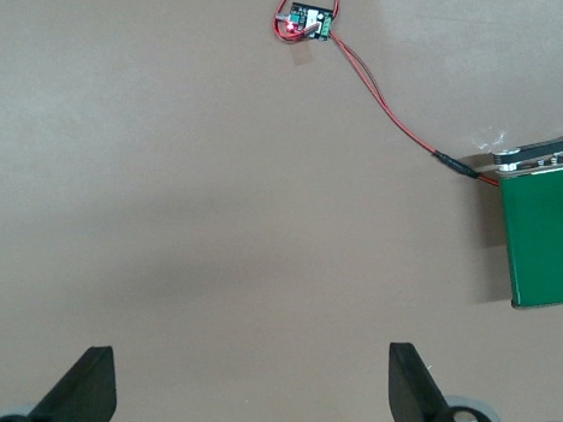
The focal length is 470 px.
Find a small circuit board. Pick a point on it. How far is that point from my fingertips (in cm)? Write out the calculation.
Where the fingertips would meet: pixel (255, 355), depth ≈ 16.4 cm
Small circuit board: pixel (308, 18), depth ≈ 53.9 cm
Forward = object depth - fingertip depth = 53.9 - 16.4 = 37.5 cm
Right of the fingertips ≈ 3.9 cm
Down from the fingertips ≈ -24.9 cm
Straight-line distance = √(forward² + right² + down²) = √(37.5² + 3.9² + (-24.9)²) = 45.2 cm
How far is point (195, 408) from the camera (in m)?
0.647
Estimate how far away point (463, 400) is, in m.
0.613
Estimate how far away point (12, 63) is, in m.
0.588
